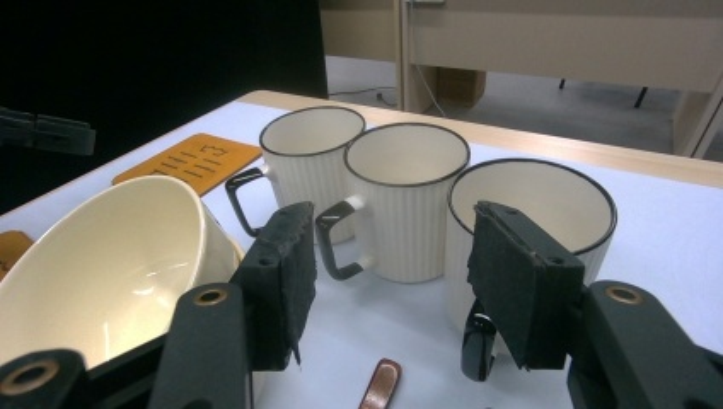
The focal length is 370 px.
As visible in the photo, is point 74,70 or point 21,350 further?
point 74,70

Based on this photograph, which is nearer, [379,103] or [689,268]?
[689,268]

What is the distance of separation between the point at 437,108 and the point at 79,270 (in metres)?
2.110

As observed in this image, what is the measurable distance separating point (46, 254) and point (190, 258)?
6.9 centimetres

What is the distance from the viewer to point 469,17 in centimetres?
152.0

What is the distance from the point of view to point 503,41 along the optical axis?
4.950ft

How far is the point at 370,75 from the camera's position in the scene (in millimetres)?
2675

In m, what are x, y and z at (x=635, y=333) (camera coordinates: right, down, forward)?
(0.042, 0.020, 0.056)

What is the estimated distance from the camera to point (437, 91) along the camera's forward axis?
215.3 centimetres

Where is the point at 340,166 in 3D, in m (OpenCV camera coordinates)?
(-0.016, -0.029, 0.278)

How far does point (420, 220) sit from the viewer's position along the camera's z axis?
0.238 m

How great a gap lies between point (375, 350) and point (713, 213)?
0.314 metres

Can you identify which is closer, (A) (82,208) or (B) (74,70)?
(A) (82,208)

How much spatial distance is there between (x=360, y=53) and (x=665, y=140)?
4.874ft

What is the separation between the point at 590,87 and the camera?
217.4 cm

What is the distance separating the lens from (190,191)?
172 mm

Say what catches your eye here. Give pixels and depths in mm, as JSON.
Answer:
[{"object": "bowl", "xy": [109, 256], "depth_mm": 210}]

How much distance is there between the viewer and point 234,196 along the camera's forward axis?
27.7cm
